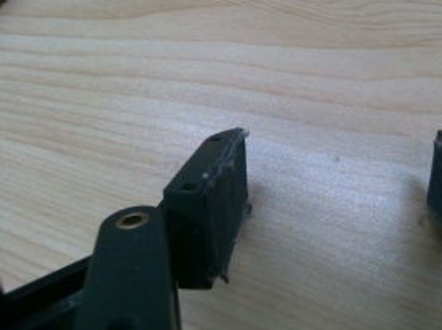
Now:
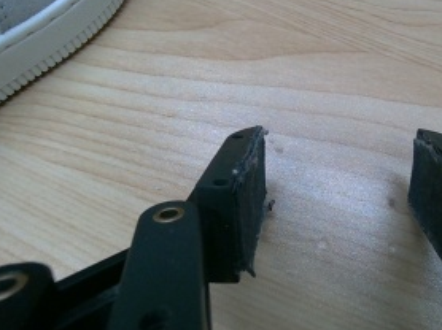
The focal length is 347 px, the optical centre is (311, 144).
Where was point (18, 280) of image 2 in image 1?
on the gripper
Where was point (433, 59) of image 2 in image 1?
[300, 7]
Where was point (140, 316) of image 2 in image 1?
on the gripper
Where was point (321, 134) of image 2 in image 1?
[187, 76]
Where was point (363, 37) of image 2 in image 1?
out of view
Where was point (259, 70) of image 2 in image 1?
[137, 26]
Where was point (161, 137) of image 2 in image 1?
[37, 88]
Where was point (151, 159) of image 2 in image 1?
[26, 107]
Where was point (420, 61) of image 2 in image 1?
[288, 9]
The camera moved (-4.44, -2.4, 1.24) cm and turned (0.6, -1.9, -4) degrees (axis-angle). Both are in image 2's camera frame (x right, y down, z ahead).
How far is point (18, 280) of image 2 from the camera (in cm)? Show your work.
In image 1: it moves with the camera, so can't triangulate
Depth ≈ 5.2 cm
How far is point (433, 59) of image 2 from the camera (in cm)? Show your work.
In image 1: (300, 7)
Lens distortion: small
With the camera's turn undone = (300, 7) rotated by (-0.6, 1.9, 4) degrees = (321, 11)
Disparity in x = 321 − 433 = -112 px
Pixels from centre = 321 − 311 = 10 px
Depth = (focal length × move right − pixels from centre × move ahead) ÷ disparity = (347 × (-4.44) − 10 × 1.24) ÷ (-112) = (-1540.68 − 12.4) ÷ (-112) = -1553.08 ÷ (-112) = 13.9 cm
